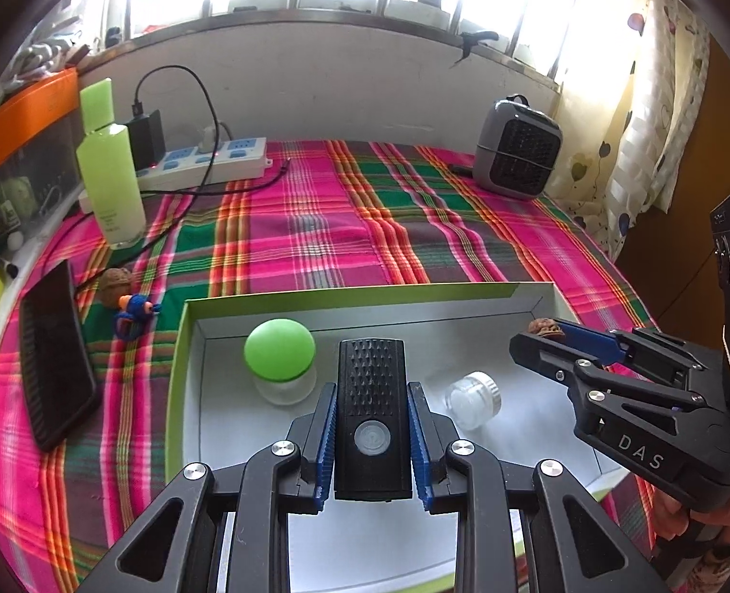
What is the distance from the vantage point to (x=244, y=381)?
0.478ft

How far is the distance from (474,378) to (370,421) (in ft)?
0.223

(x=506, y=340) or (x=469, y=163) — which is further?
(x=469, y=163)

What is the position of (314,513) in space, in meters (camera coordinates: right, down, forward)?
(-0.014, 0.057, 0.062)

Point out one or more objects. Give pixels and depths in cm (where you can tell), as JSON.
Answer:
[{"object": "small clear jar", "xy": [473, 398]}, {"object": "phone", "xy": [55, 355]}, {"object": "round button", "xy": [373, 439], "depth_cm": 9.5}, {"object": "green bottle", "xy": [110, 168]}, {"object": "blue knitted toy", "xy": [134, 311], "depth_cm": 14.5}, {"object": "green-lidded jar", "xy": [280, 360], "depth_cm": 12.5}]

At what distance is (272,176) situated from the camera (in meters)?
0.303

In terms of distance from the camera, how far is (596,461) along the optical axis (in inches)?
5.14

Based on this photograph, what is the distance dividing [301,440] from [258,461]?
0.016m

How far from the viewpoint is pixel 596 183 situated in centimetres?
52.2

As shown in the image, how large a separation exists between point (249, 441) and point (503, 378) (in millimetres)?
154

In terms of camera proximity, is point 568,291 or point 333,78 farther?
point 333,78

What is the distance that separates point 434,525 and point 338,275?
16.9cm

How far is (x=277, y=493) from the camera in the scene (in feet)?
0.198

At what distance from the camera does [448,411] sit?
149 mm

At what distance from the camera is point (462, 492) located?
0.060 metres

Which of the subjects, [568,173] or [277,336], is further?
[568,173]

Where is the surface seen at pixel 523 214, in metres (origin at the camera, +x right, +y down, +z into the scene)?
(0.209, -0.112, 0.342)

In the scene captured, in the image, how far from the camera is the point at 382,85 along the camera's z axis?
0.417m
